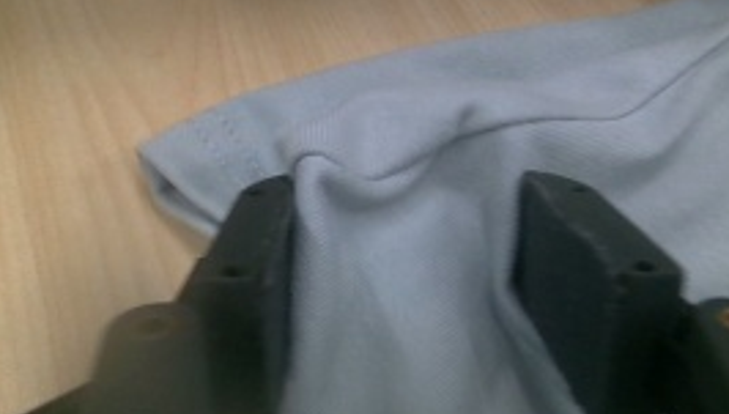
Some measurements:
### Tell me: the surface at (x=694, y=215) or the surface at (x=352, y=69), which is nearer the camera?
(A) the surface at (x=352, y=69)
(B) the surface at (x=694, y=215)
B

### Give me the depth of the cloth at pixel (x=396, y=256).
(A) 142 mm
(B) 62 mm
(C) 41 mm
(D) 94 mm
D

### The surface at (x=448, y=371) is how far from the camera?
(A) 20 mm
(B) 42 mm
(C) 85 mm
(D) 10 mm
C

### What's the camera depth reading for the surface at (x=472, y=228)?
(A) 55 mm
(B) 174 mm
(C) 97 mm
C

